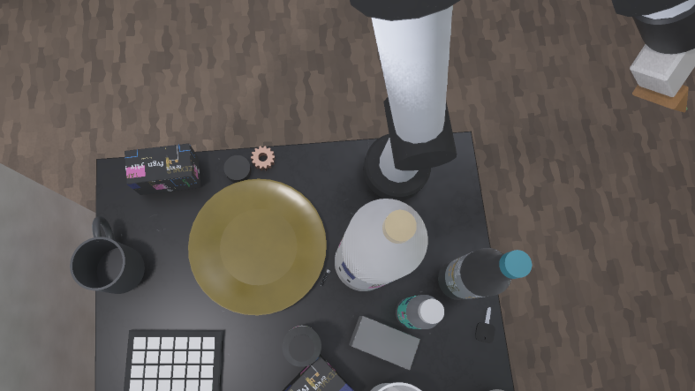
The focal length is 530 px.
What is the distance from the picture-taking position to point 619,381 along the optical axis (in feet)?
5.125

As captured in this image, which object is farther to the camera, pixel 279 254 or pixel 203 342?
pixel 279 254

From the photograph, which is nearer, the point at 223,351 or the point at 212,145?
the point at 223,351

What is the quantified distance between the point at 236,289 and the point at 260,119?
98.2cm

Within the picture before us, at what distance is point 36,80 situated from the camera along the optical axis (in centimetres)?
162.8

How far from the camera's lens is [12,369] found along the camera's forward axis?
0.789 metres

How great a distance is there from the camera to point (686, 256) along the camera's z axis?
1670mm

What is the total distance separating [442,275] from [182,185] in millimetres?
406

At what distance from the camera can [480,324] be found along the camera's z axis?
783mm

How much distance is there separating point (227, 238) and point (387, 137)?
28.6 cm

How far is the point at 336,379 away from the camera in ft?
2.251

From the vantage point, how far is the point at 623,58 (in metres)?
1.817

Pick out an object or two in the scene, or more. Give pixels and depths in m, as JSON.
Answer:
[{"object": "cap", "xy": [237, 169], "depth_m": 0.792}, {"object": "block", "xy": [384, 342], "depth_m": 0.725}, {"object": "bottle", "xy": [301, 346], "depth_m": 0.610}]

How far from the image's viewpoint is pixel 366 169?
31.28 inches

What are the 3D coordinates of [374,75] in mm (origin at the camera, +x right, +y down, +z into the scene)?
(89, -394, 1727)

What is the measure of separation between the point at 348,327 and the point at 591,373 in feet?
3.656

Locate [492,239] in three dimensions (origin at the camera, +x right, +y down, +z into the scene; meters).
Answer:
(0.445, 0.136, 1.630)
